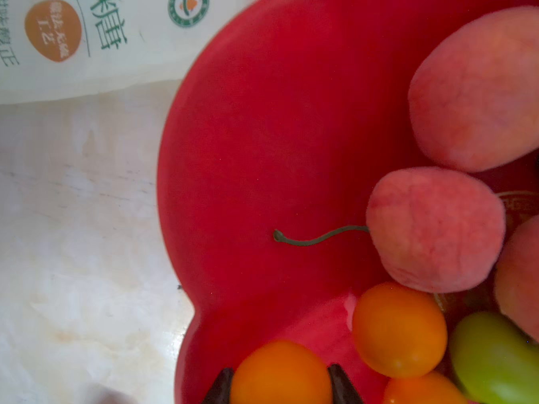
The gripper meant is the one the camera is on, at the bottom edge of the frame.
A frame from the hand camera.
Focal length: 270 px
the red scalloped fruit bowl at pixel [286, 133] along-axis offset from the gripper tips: 31 mm
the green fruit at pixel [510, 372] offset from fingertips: Right: 77 mm / up: 7 mm / back: 3 mm
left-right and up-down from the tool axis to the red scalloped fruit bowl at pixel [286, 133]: Right: 3 mm / up: 74 mm
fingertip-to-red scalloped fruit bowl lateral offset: Right: 3 mm
